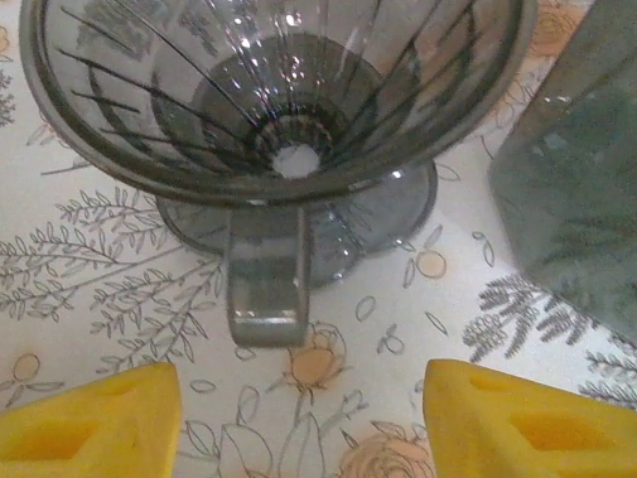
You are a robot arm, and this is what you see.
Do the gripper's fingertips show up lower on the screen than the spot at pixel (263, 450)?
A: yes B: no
B

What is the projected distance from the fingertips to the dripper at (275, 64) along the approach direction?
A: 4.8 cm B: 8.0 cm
B

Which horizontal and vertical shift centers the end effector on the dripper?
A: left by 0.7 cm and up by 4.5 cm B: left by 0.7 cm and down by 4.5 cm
A

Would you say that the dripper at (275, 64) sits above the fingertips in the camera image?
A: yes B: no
A

